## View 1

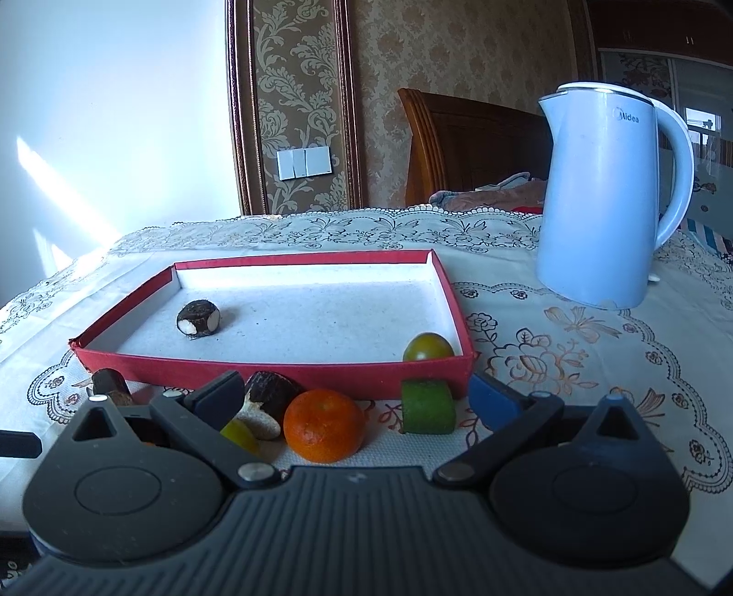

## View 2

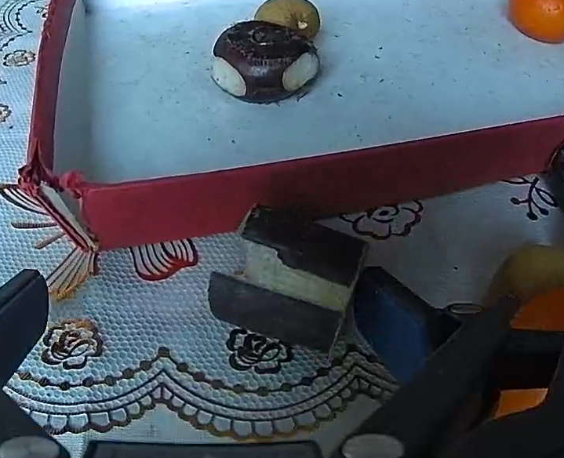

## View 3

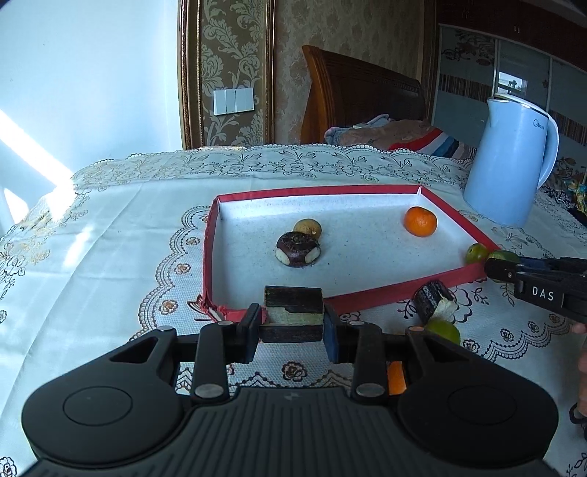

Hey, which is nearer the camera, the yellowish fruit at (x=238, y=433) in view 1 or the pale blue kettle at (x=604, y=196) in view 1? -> The yellowish fruit, I think.
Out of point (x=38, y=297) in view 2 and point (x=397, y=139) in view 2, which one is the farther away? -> Point (x=397, y=139) in view 2 is the farther one.
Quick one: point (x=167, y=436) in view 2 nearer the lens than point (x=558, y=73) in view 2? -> Yep
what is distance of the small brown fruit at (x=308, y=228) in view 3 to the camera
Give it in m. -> The depth is 0.299 meters.
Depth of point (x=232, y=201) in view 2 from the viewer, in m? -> About 0.173 meters from the camera.
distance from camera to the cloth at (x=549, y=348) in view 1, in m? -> Close to 0.242 meters.
